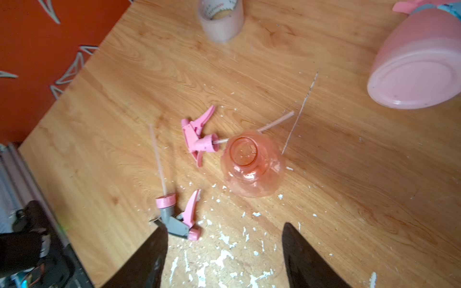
To carry something from the pink-and-grey nozzle at pixel (177, 219) over to the translucent orange bottle at pixel (252, 164), which direction in the camera image does the arm travel, left or right?
[A] left [B] right
[B]
To help a person at the camera spot the pink-and-grey nozzle at pixel (177, 219), should I tell them it's left or right of the translucent orange bottle at pixel (252, 164)?
[A] right [B] left
[B]
If pixel size alone were used to judge real size, would that method underestimate or overestimate the translucent orange bottle at pixel (252, 164) relative to the pink-and-grey nozzle at pixel (177, 219)?
[A] underestimate [B] overestimate
[B]
A scan reads the image's pixels row by row starting from the top. Which does it reach first, the translucent orange bottle at pixel (252, 164) or the pink-and-grey nozzle at pixel (177, 219)?
[A] the pink-and-grey nozzle [B] the translucent orange bottle
[B]
